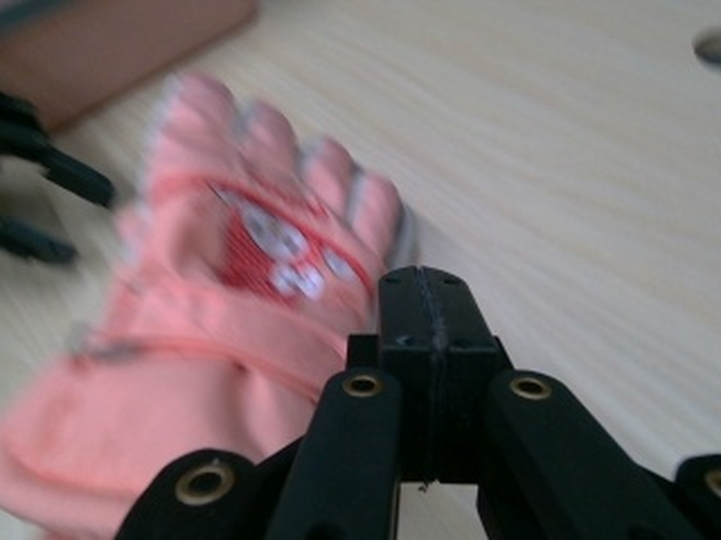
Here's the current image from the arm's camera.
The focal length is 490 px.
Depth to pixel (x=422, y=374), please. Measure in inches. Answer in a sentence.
Pixel (x=422, y=374) lies at roughly 2.9 in from the camera.
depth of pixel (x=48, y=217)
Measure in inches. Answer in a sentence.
The camera is separated from pixel (x=48, y=217) by 12.4 in.
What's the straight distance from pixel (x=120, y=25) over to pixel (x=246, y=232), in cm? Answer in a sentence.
From pixel (x=120, y=25) to pixel (x=246, y=232) it is 25.8 cm.
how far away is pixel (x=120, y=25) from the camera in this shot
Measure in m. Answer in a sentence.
The camera sees pixel (x=120, y=25) at a depth of 0.356 m.
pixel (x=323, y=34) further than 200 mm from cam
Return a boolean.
true
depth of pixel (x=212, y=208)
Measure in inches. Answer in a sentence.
Along the camera's viewing axis, pixel (x=212, y=208) is 7.8 in out.
